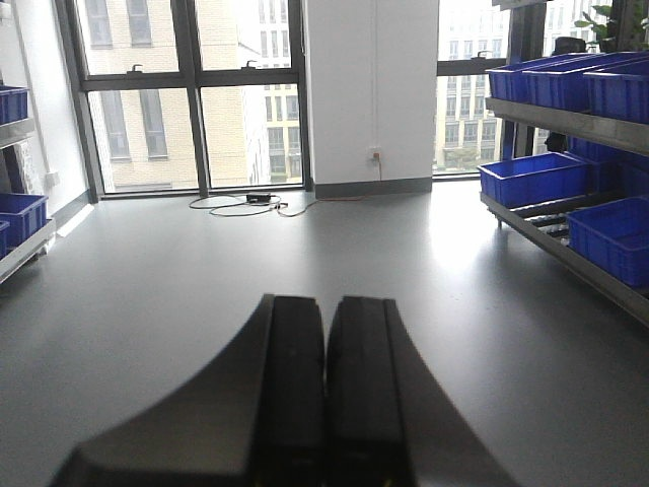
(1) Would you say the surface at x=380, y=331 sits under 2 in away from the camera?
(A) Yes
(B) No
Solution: B
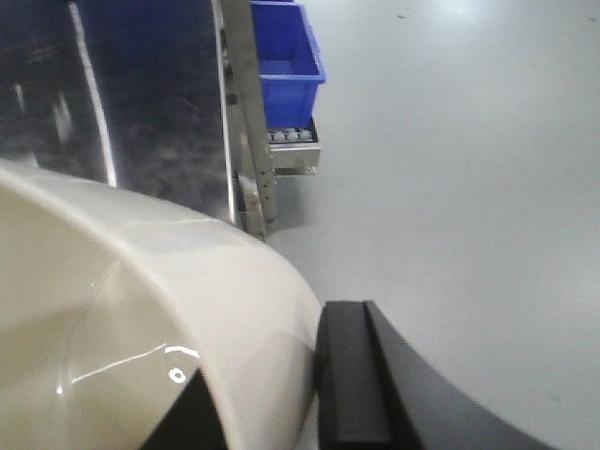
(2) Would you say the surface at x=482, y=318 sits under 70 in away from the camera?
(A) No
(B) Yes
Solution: B
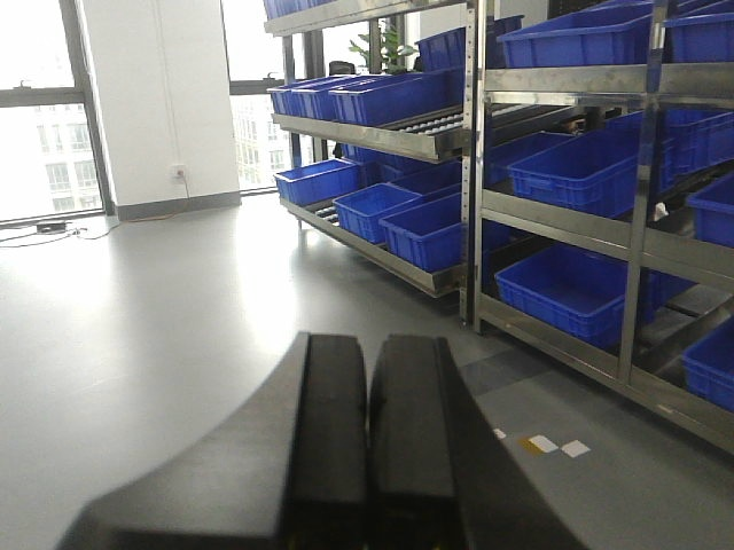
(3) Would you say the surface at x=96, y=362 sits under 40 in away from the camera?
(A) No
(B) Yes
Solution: A
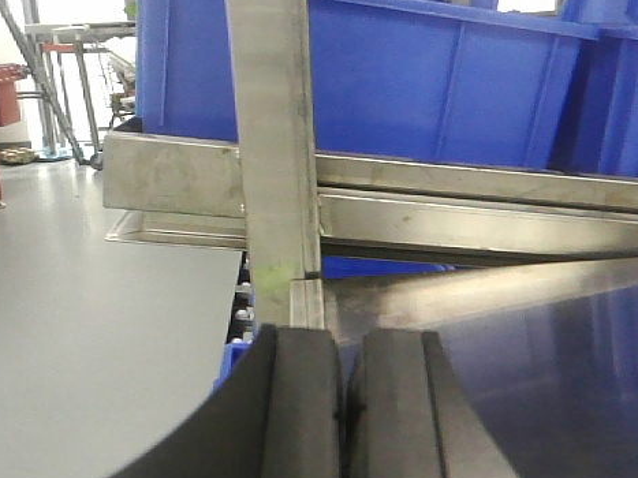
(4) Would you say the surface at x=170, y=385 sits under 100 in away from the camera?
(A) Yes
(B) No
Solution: A
